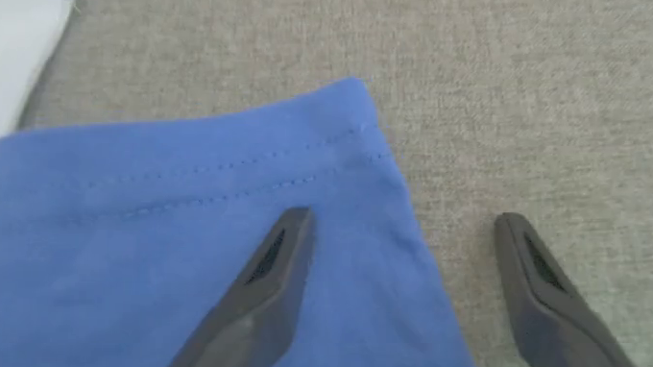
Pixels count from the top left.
Could you estimate how far point x=75, y=105 is from the camera?
(A) 0.03 m (B) 0.13 m (C) 0.07 m (D) 0.25 m
B
What's the length of the vector from point x=75, y=105 to point x=485, y=225?
(A) 0.06 m (B) 0.03 m (C) 0.11 m (D) 0.02 m
C
Estimate, in the real 3D scene, the distance from point x=597, y=110 to point x=227, y=91.
(A) 0.04 m (B) 0.06 m (C) 0.13 m (D) 0.09 m
D
